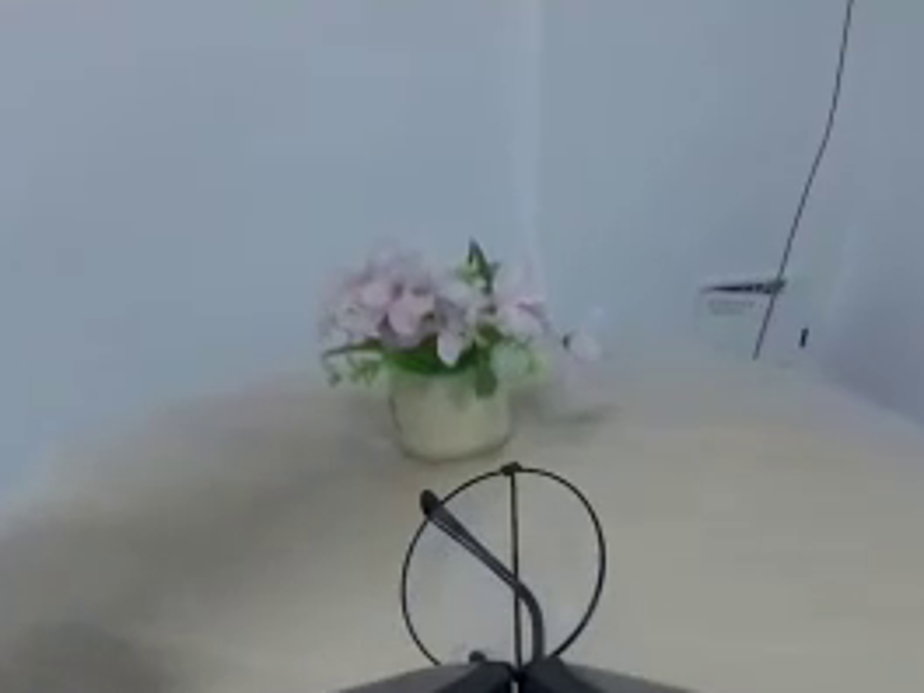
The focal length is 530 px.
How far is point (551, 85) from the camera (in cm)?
84.1
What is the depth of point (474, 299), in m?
0.38
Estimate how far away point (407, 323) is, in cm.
37.0
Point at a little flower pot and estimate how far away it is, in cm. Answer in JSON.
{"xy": [442, 418], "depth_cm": 44.1}
